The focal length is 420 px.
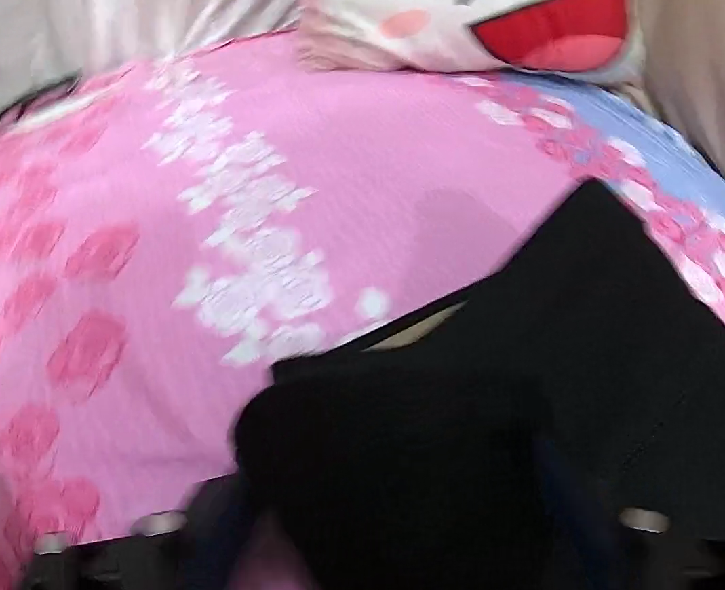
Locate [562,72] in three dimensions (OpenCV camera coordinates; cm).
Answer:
(19.6, -23.2, 34.8)

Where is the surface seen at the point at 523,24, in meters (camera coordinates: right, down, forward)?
(0.132, -0.240, 0.289)

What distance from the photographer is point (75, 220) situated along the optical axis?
0.17 meters

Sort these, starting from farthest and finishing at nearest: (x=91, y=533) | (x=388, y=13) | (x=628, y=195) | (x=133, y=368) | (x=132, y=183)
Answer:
(x=388, y=13)
(x=628, y=195)
(x=132, y=183)
(x=133, y=368)
(x=91, y=533)

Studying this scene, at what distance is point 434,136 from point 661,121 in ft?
0.99

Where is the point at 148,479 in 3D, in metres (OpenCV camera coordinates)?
(-0.063, 0.051, 0.101)

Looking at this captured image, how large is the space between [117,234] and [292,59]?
0.26 m

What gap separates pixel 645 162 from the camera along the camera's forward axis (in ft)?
0.91

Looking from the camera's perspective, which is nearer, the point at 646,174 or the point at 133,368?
the point at 133,368

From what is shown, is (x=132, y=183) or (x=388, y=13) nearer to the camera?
(x=132, y=183)

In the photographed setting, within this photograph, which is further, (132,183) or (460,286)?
(132,183)

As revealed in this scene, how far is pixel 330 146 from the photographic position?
225 mm

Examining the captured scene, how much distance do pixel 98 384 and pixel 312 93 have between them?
245mm

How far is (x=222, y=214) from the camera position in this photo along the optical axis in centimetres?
17.8

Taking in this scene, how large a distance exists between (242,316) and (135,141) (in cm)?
16.8

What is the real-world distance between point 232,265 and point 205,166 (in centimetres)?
8.1

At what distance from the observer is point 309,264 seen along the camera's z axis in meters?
0.16

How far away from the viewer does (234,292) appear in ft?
0.49

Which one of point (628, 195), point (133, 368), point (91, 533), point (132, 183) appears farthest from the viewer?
point (628, 195)

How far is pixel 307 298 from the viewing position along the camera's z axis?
0.15 m

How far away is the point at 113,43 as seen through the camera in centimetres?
32.3

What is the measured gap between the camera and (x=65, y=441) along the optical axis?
0.339 feet

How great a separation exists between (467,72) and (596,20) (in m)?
0.14
